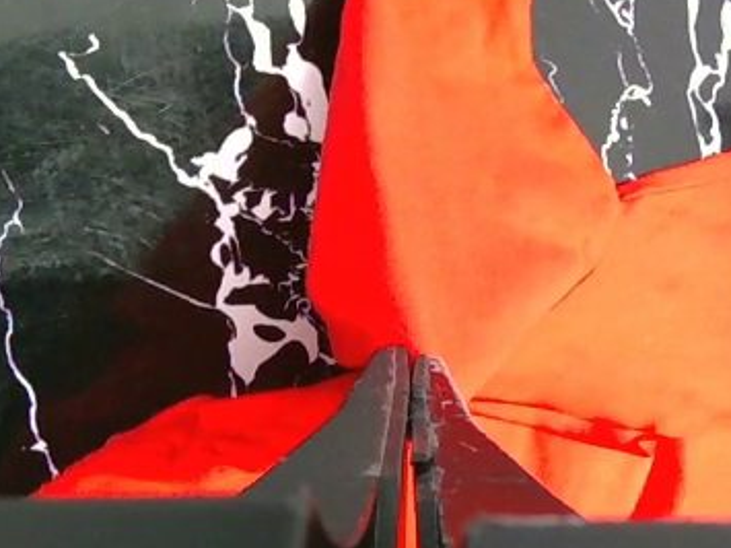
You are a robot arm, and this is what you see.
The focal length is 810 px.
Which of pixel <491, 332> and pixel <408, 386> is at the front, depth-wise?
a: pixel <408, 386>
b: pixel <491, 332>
a
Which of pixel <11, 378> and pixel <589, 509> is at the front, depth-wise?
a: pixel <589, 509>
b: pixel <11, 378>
b
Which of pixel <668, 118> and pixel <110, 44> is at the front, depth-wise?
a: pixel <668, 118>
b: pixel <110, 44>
b
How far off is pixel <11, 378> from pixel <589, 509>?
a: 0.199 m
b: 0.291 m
a
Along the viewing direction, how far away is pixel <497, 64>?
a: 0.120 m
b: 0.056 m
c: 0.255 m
c
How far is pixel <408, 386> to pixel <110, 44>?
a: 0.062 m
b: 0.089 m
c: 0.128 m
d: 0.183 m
c
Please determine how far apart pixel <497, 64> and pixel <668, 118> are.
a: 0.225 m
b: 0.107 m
b
